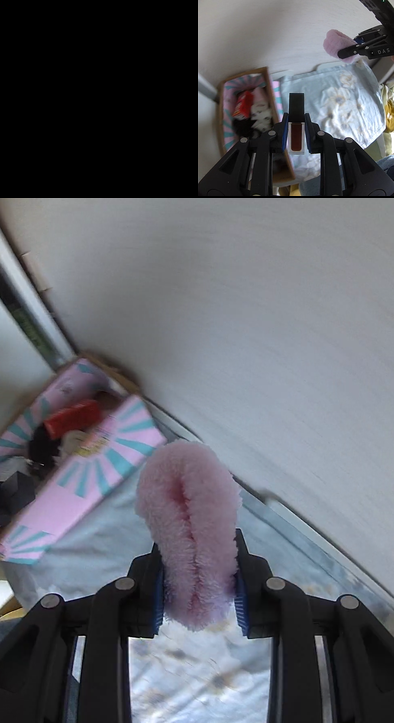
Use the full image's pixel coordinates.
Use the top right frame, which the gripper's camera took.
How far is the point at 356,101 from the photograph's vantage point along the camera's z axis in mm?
335

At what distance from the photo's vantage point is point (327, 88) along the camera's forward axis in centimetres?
35.5

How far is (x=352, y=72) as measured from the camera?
0.397 m

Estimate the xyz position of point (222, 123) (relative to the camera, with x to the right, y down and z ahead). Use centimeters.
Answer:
(-20.9, 7.5, 19.5)

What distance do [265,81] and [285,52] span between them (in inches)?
4.62

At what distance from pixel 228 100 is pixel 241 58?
0.462ft

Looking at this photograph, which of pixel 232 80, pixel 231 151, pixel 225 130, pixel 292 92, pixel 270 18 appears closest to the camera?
pixel 231 151

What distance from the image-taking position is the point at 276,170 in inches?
7.39

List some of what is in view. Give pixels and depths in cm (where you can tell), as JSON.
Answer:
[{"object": "red packet", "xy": [243, 105], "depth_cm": 23.9}, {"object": "clear lip-gloss tube", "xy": [296, 135]}, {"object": "pale blue floral cloth", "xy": [341, 102], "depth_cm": 33.3}, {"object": "pink cloth", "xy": [335, 43]}, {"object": "pink-and-teal cardboard box", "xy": [269, 96]}]

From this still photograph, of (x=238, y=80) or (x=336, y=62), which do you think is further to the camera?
(x=336, y=62)

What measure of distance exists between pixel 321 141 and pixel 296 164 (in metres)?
0.250

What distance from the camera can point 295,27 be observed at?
174mm

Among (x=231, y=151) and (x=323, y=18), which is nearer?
(x=231, y=151)

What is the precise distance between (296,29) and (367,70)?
0.432 meters

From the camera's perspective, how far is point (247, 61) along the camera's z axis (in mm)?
237

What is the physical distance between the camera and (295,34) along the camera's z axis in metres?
0.194

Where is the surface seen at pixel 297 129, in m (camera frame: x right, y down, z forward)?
(0.001, 0.038, 0.107)

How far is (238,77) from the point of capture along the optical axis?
0.824ft
